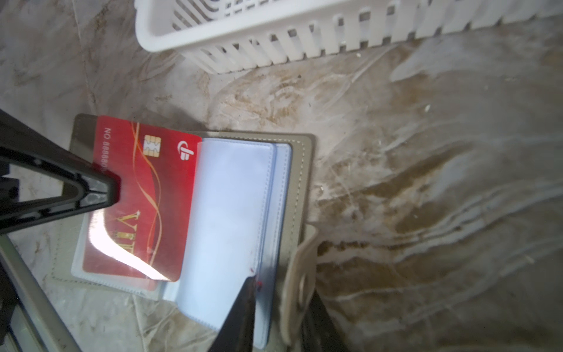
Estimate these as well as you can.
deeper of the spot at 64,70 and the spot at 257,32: The spot at 64,70.
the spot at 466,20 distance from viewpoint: 3.1 inches.
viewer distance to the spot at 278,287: 3.9 inches.
